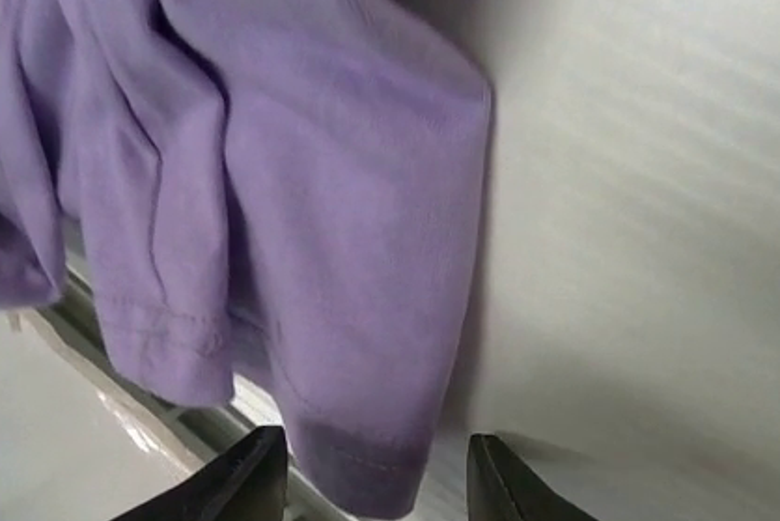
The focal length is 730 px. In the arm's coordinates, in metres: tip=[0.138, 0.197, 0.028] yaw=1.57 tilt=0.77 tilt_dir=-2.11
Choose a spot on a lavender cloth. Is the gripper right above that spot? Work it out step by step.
Lavender cloth: at (191, 83)
Going straight down, the gripper lands at: (374, 447)
Error right in the image ≈ -0.043 m
Error up in the image ≈ 0.066 m
Image right, in the arm's axes = (cos(yaw), sin(yaw)) = (cos(1.57), sin(1.57)) = (0.001, 1.000)
Image up, in the arm's axes = (-sin(yaw), cos(yaw)) = (-1.000, 0.001)
Move = error right * image right + error up * image up = -0.043 * (0.001, 1.000) + 0.066 * (-1.000, 0.001) = (-0.066, -0.043) m
Target = tip + move = (0.138, 0.197) + (-0.066, -0.043) = (0.072, 0.154) m
Distance to move = sqrt((-0.066)^2 + (-0.043)^2) = 0.079 m
Lined up (within 0.02 m)? 0.079 >= 0.02, so no
